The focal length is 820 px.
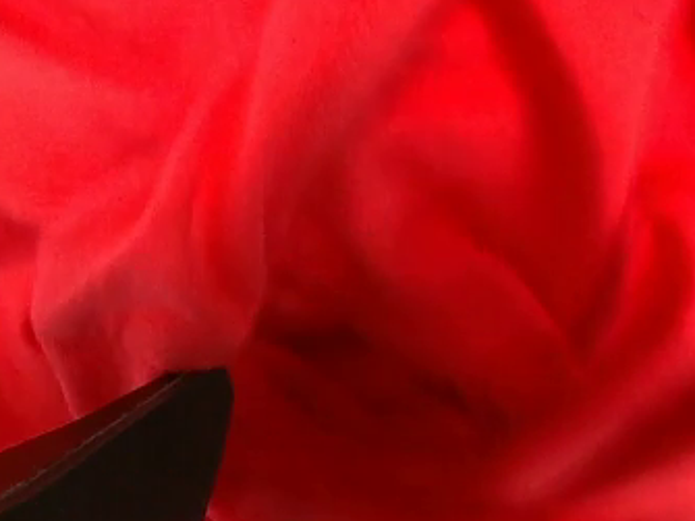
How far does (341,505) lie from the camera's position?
15.6 centimetres

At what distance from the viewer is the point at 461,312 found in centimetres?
14.6

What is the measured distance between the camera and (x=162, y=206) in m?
0.127

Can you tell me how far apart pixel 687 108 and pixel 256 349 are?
0.090 metres

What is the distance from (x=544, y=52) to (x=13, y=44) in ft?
0.278

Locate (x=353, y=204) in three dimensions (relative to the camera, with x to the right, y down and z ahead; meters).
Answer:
(0.001, -0.009, 0.136)

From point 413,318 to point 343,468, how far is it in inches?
1.34

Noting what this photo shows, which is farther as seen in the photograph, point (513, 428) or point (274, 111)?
point (513, 428)

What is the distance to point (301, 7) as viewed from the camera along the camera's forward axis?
4.61 inches

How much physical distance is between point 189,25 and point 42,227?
43 mm

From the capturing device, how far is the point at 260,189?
12.3cm

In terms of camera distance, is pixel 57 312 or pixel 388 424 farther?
pixel 388 424

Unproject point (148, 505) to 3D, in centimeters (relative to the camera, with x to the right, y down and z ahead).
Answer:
(-2.8, 3.5, 12.0)

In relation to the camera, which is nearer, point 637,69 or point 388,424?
point 637,69

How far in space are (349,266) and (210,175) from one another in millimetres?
30

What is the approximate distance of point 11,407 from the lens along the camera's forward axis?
0.153 m

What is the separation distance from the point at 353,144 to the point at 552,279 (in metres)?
0.045

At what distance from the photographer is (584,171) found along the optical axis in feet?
0.437

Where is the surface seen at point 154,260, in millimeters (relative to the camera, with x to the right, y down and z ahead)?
(-29, 0, 129)

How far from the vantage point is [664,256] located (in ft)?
0.467

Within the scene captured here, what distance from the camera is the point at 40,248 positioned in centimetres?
14.4
